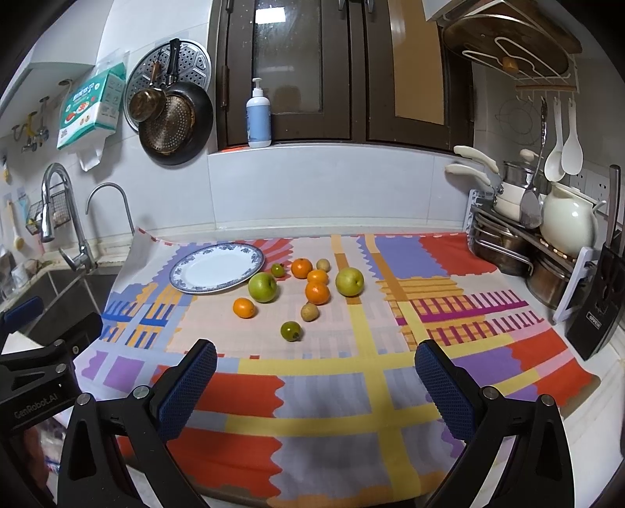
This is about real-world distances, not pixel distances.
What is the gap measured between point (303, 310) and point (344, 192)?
0.35 meters

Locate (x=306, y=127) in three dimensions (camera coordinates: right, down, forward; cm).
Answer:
(-2.5, -36.9, 55.4)

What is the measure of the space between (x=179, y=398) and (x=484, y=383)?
330mm

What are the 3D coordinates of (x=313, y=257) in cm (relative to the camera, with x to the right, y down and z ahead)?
(-0.5, -2.6, 54.6)

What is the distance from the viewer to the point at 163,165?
0.51 m

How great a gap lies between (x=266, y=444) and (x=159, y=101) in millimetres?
672

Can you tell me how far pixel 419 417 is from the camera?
8.12 inches

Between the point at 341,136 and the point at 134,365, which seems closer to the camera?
the point at 134,365

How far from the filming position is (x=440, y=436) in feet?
0.59

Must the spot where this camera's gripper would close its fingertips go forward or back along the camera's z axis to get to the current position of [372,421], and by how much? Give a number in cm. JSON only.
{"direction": "forward", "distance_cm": 8.1}

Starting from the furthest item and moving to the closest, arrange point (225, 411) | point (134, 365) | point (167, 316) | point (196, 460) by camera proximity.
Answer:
point (167, 316) > point (134, 365) > point (225, 411) > point (196, 460)

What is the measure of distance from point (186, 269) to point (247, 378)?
337 mm

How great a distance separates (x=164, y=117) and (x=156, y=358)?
20.82 inches

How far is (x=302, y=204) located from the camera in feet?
1.94

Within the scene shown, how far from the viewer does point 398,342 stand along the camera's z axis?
0.31 metres

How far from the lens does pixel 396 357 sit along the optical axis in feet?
0.95

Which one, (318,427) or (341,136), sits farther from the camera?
(341,136)

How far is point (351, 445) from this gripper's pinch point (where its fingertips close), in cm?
15.1

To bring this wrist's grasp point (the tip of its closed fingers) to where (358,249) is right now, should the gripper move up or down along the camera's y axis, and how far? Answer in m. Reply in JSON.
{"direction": "up", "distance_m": 0.082}

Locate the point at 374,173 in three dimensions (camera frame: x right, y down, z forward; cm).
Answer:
(14.4, -23.7, 55.6)

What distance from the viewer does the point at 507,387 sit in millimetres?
214

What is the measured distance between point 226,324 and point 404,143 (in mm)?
625

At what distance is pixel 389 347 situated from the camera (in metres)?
0.31

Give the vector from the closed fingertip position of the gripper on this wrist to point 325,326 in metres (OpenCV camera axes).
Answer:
(0.014, 0.048, 0.221)

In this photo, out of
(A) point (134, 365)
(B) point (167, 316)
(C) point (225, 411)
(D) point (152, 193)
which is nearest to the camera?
(C) point (225, 411)

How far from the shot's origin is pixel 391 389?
24.5 cm
